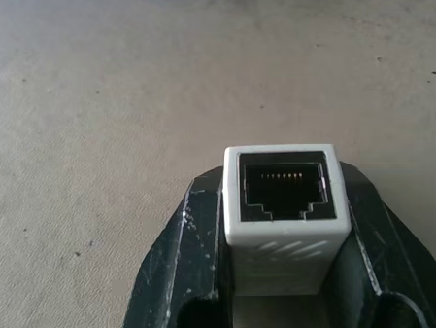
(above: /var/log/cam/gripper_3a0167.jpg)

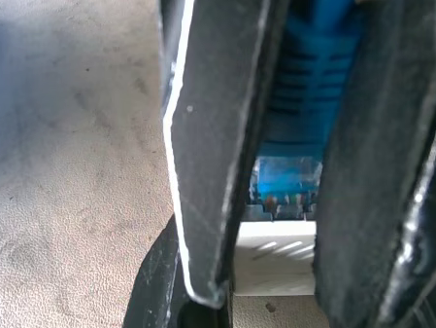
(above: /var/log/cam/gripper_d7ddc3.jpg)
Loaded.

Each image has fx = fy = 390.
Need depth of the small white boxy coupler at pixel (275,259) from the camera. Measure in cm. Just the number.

8.3

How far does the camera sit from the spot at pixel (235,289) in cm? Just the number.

8.9

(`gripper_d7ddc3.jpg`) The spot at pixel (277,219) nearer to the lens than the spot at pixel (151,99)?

Yep.

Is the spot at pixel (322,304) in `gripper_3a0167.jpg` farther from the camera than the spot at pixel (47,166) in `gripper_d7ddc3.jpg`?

Nope.

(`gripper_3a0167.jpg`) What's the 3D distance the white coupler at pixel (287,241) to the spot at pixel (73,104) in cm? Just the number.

8.8

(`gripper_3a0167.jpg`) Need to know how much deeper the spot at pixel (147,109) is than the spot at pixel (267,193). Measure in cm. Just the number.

4.5

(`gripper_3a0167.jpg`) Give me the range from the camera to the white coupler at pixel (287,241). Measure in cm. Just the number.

6.5

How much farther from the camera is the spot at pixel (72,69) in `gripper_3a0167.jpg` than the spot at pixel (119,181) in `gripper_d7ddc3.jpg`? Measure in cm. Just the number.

2.5

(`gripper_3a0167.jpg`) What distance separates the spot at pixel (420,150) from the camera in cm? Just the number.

10.5

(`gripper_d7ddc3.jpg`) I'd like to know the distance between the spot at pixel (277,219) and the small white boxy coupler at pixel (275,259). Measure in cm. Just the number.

1.1

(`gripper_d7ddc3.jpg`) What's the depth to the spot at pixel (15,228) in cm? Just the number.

10.1

